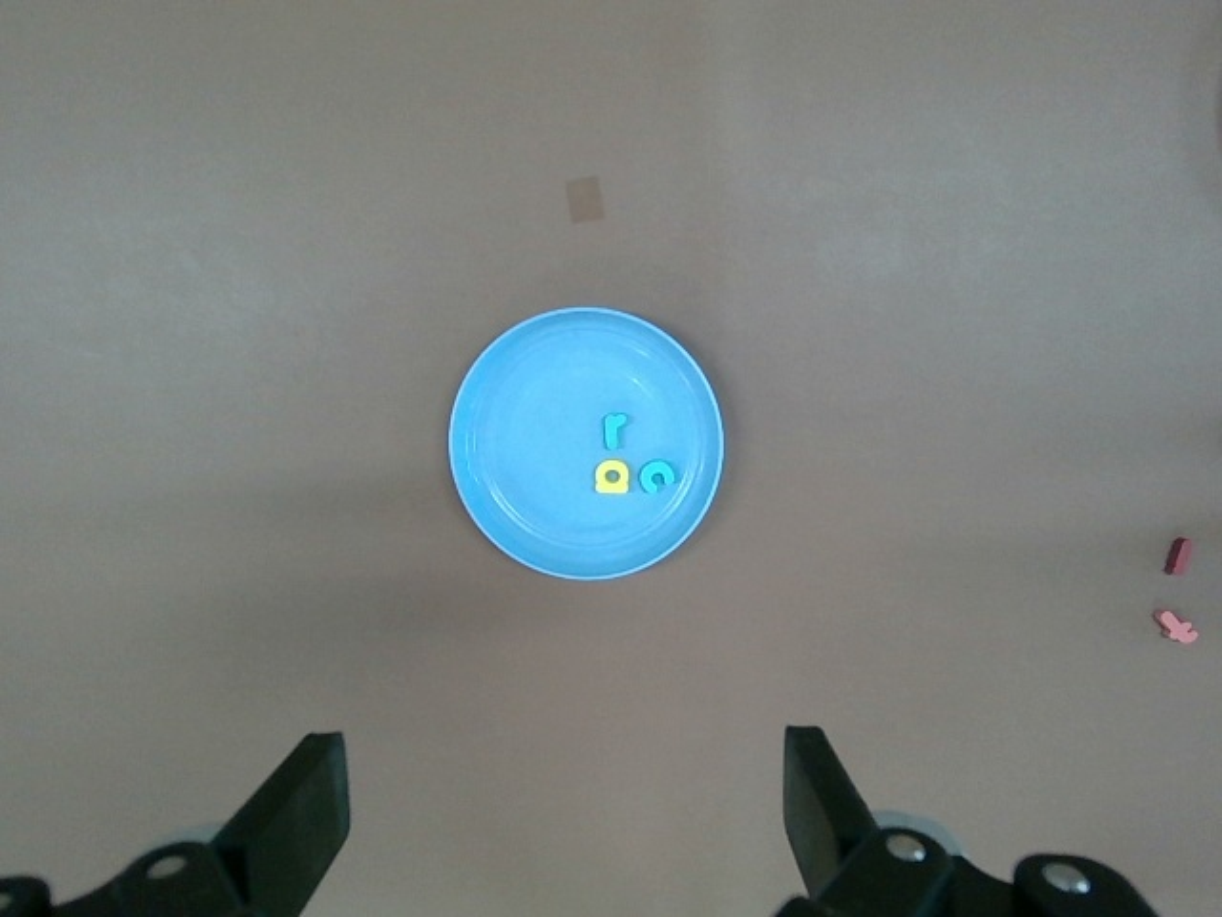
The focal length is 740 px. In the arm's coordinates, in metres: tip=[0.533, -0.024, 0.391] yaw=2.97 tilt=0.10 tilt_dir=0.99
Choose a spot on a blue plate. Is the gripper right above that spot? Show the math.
Blue plate: pixel (587, 440)
Where the gripper would land: (624, 455)
Gap right in the image ≈ -0.028 m
Gap up in the image ≈ 0.012 m
Image right, in the arm's axes = (cos(yaw), sin(yaw)) = (cos(2.97), sin(2.97)) = (-0.985, 0.171)
Image up, in the arm's axes = (-sin(yaw), cos(yaw)) = (-0.171, -0.985)
Move = gap right × image right + gap up × image up = -0.028 × (-0.985, 0.171) + 0.012 × (-0.171, -0.985) = (0.026, -0.017) m
Target = tip + move = (0.533, -0.024) + (0.026, -0.017) = (0.559, -0.041) m
Length of the move = √(0.026² + (-0.017)²) = 0.031 m
Lined up (within 0.02 m)? 0.031 ≥ 0.02, so no
